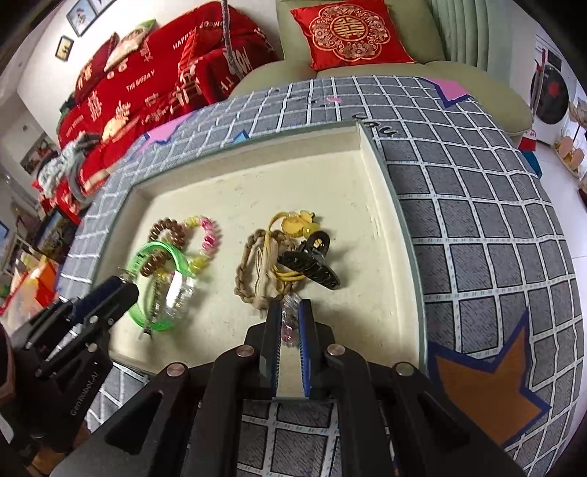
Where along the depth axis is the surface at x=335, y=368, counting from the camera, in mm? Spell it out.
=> Seventy-two millimetres
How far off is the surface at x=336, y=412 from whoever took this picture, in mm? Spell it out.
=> One hundred seven millimetres
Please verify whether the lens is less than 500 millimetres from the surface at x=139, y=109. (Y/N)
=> N
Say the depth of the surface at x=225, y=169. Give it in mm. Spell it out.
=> Two hundred twenty-five millimetres
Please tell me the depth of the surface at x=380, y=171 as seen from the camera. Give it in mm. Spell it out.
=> One hundred forty-four millimetres
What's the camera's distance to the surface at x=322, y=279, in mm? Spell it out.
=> One hundred thirty-eight millimetres
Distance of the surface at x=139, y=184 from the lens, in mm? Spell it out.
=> Two hundred thirty-nine millimetres
